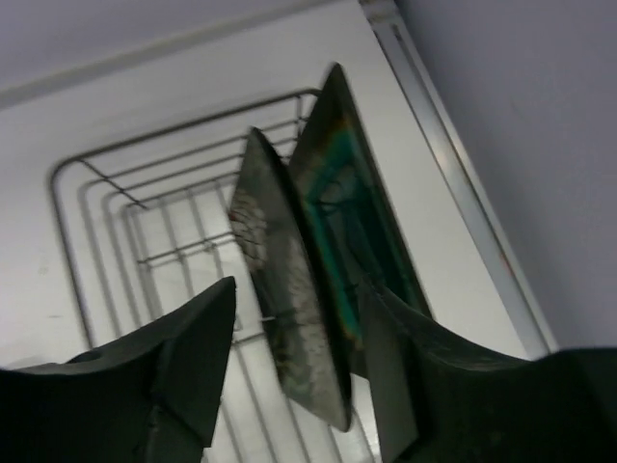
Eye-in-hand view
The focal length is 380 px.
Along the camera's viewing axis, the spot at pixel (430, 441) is 64 mm out.
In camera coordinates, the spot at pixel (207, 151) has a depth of 437 mm.
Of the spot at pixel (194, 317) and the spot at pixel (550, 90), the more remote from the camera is the spot at pixel (550, 90).
